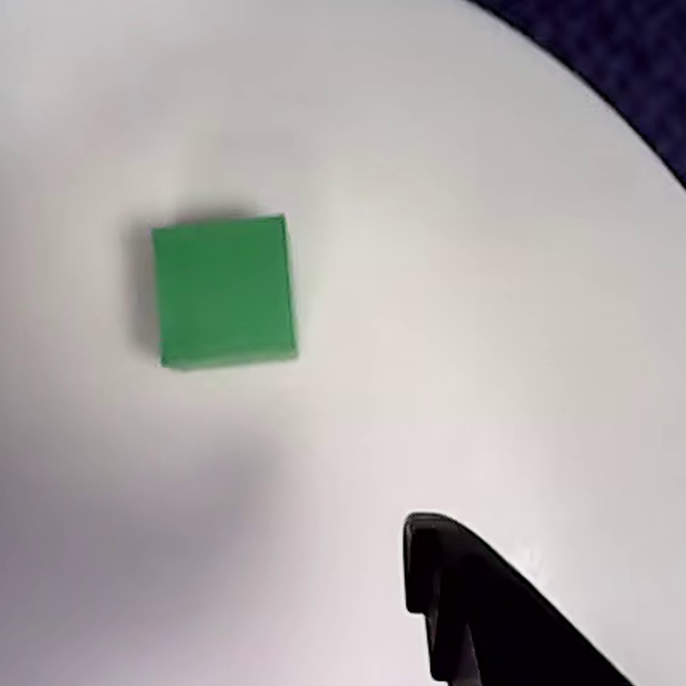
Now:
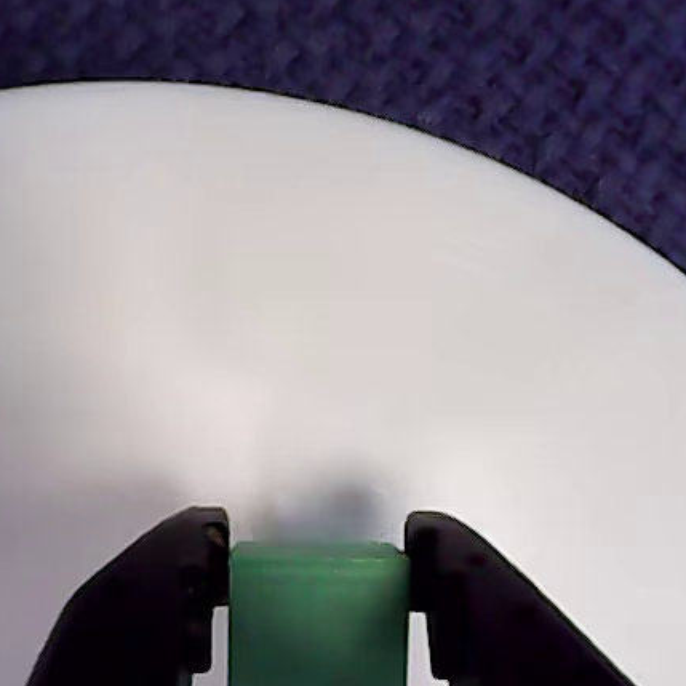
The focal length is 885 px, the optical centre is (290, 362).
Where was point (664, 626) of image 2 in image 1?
[583, 465]
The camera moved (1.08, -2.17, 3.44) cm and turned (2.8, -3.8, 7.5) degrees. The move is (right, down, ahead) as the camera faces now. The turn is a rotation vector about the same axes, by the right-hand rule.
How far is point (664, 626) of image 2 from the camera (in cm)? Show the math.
Same point in image 1: (583, 465)
Lens distortion: too large to triangulate
Depth by eye ≈ 11.8 cm
